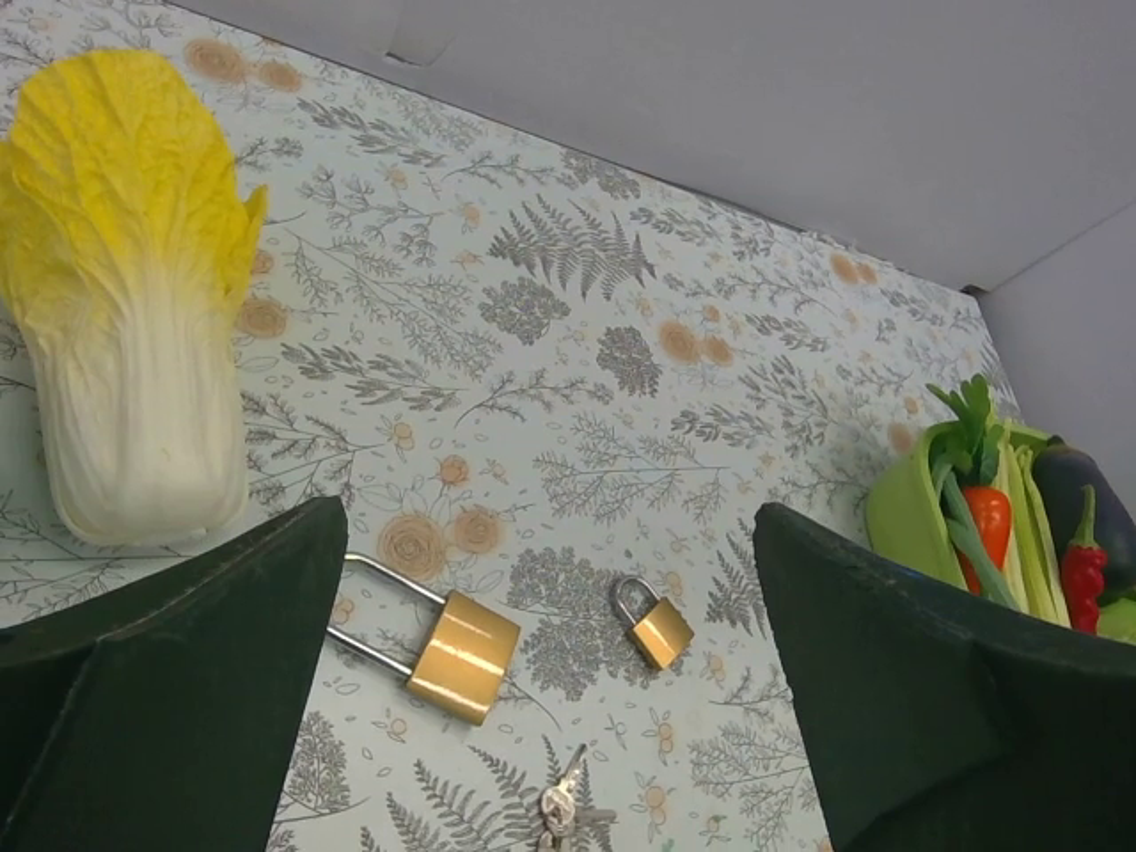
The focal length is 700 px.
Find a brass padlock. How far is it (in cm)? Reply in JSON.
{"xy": [664, 634], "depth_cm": 42.8}
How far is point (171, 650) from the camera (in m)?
0.084
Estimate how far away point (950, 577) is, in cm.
48.7
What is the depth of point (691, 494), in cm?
50.4
